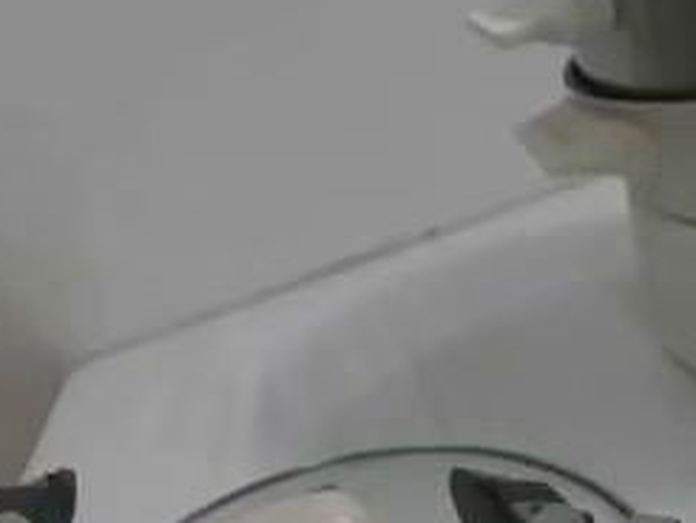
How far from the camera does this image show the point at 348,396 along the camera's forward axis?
0.561m

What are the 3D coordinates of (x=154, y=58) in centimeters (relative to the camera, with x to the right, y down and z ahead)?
(-15.0, -15.6, 70.4)

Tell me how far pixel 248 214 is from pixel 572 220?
0.245 m

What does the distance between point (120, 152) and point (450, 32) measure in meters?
0.269

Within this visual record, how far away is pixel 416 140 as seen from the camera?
74.4cm

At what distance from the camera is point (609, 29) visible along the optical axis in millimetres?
389

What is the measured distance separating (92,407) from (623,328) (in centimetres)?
36.9

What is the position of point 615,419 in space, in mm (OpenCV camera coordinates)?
(121, 73, 451)

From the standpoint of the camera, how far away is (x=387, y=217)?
0.761 metres

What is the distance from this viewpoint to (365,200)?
0.755m

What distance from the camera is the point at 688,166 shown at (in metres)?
0.384

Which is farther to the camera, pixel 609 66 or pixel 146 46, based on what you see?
pixel 146 46

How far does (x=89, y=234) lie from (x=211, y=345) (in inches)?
5.51

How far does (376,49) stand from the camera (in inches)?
28.34

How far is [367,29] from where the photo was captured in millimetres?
715

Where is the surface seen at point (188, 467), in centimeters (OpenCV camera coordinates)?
(-9.4, 12.0, 53.8)

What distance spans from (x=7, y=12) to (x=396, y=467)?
1.506ft

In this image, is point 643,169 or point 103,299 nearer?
point 643,169

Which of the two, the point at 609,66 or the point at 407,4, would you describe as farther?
the point at 407,4

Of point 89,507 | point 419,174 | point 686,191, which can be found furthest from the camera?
point 419,174

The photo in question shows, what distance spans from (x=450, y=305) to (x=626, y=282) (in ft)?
0.367

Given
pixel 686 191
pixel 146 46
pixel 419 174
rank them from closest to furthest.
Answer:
pixel 686 191 → pixel 146 46 → pixel 419 174

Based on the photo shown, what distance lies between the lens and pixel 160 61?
27.76 inches
